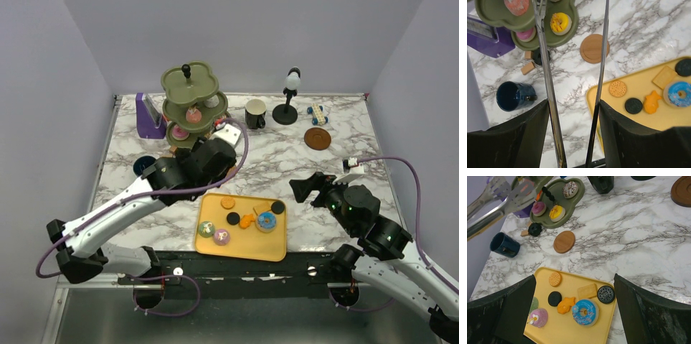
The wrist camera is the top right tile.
Q: What distance is the yellow doughnut near (x=561, y=23) from the camera at?
A) 76.5 in
B) 35.5 in
C) 16.5 in
D) 164.8 in
A: C
Q: Does the dark-blue mug near (x=512, y=95) lie farther from the camera than the yellow tray near (x=616, y=102)?
A) No
B) Yes
A: B
Q: Of the round brown coaster near (x=589, y=49) and the blue doughnut near (x=678, y=94), which lies nearer to the camera?
A) the blue doughnut
B) the round brown coaster
A: A
Q: How far does the camera sit from the orange biscuit near (x=652, y=102)?
A) 7.2 in
B) 14.1 in
C) 1.8 in
D) 3.6 in
A: B
Q: What's the extra depth of the olive-green three-tier stand near (x=568, y=37) beyond the black sandwich biscuit near (x=633, y=104)?
A) 1.4 in
B) 0.9 in
C) 2.3 in
D) 0.5 in
A: C
Q: What's the depth to the round tan biscuit near (x=617, y=88)?
A) 8.2 in
B) 15.2 in
A: B
Q: Tell me the distance from the camera to the spot at (x=474, y=20).
A) 5.6 in
B) 11.2 in
C) 15.7 in
D) 7.9 in
A: C
